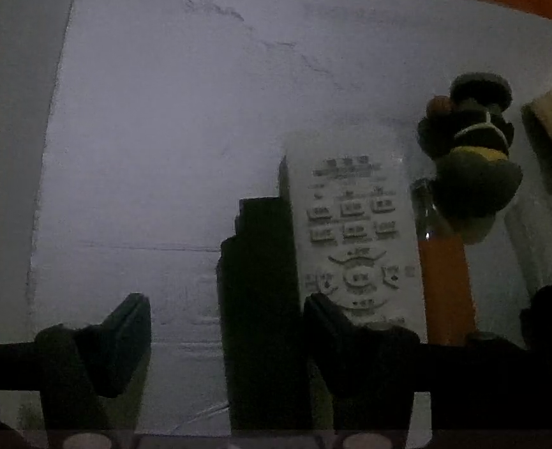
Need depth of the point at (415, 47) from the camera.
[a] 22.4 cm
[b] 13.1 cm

a

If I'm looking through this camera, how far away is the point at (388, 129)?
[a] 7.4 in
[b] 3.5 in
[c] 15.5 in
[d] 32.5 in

a

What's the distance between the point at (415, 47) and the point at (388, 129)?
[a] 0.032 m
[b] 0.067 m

b

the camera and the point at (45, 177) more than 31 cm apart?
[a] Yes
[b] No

b

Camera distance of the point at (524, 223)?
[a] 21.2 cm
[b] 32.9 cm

a

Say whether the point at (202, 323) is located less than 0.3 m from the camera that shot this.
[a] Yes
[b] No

a

